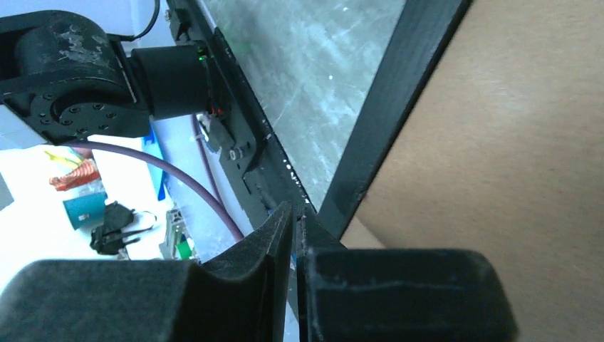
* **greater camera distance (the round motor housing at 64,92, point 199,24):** point 199,24
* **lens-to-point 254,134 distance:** 25.2 cm
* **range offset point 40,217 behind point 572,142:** 201.4 cm
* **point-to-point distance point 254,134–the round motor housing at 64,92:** 13.0 cm
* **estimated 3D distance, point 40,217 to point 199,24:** 255.4 cm
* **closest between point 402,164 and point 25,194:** point 402,164
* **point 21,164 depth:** 216.1 cm
